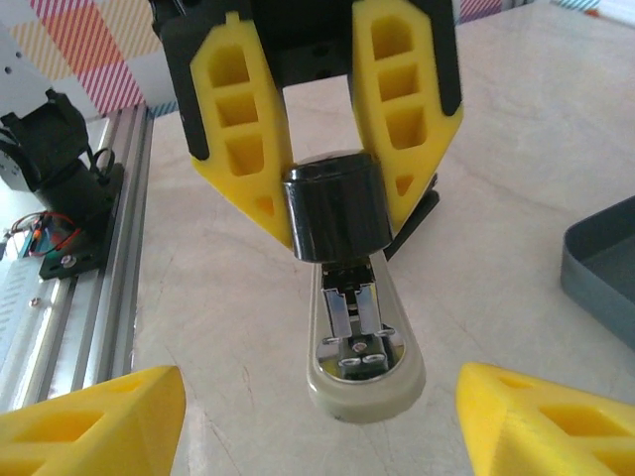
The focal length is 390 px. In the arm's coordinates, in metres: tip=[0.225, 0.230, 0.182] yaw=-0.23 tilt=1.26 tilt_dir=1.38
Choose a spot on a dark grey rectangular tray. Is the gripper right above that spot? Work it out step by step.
Dark grey rectangular tray: pixel (598, 253)
Going straight down, the gripper lands at: (330, 420)
Gap right in the picture ≈ 0.199 m
Gap up in the picture ≈ 0.165 m
Picture right, in the arm's axes = (cos(yaw), sin(yaw)) = (cos(-0.23), sin(-0.23)) = (0.974, -0.228)
Picture up, in the arm's axes = (-sin(yaw), cos(yaw)) = (0.228, 0.974)
Move = gap right × picture right + gap up × picture up = 0.199 × (0.974, -0.228) + 0.165 × (0.228, 0.974) = (0.231, 0.115) m
Goal = tip + move = (0.225, 0.230) + (0.231, 0.115) = (0.456, 0.345) m
Length of the move = √(0.231² + 0.115²) = 0.258 m
Lined up (within 0.02 m)? 0.258 ≥ 0.02, so no
